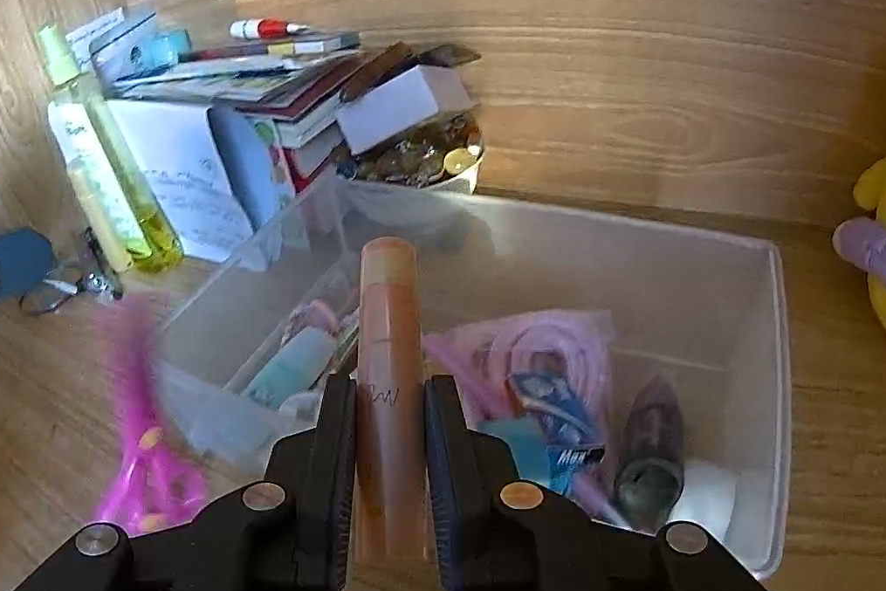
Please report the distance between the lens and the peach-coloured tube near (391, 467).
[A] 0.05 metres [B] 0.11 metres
B
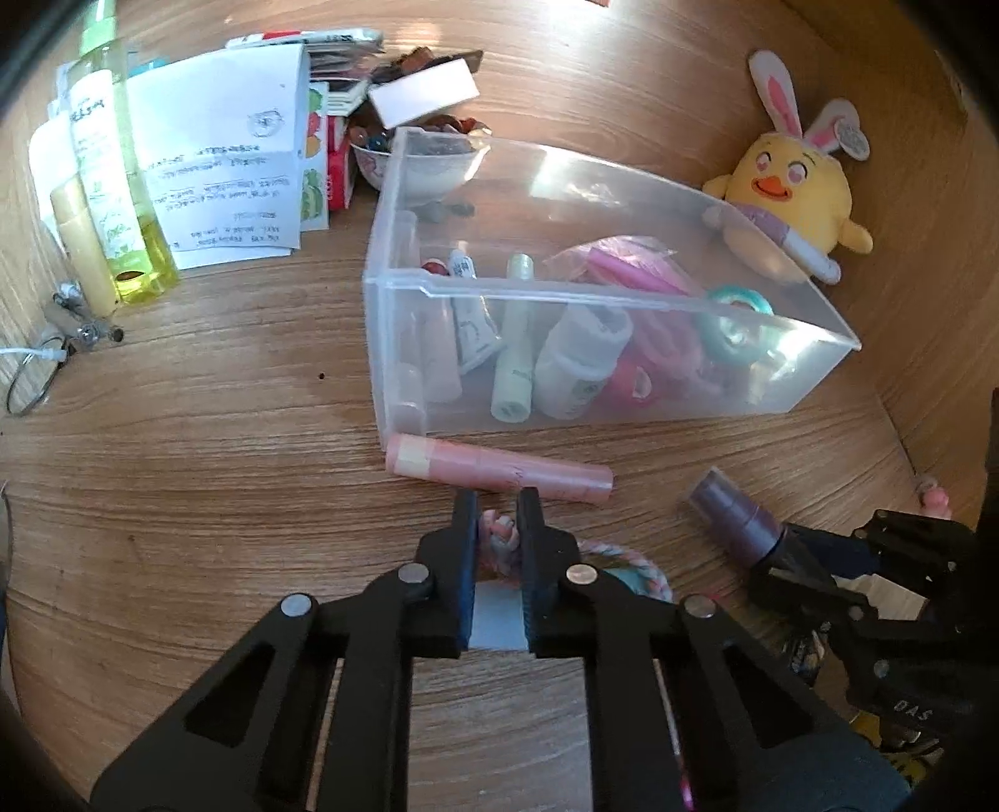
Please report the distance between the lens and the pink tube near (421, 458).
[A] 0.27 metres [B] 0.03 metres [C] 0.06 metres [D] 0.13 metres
D
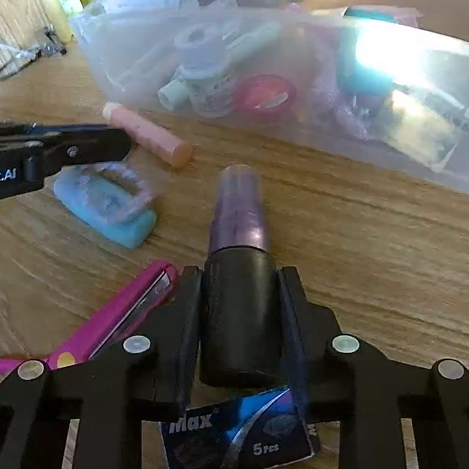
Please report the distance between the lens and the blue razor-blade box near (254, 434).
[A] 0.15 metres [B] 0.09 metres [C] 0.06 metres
B
